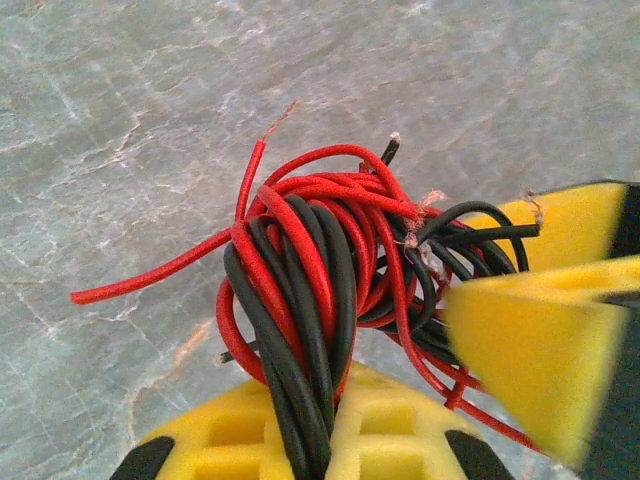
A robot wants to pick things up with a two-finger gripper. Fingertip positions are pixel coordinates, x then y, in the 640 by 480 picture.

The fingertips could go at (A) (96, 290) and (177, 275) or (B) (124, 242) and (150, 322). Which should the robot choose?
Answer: B

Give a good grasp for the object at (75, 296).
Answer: [[125, 245], [151, 319]]

